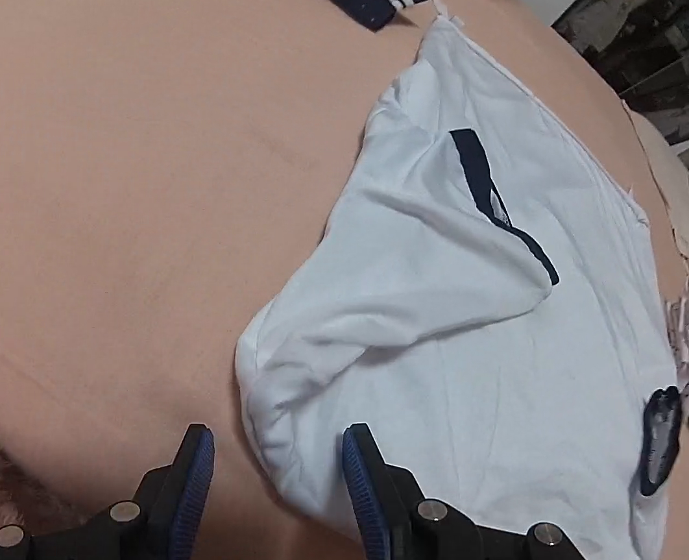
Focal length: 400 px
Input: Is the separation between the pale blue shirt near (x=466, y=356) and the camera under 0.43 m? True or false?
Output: True.
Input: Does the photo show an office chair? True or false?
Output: False.
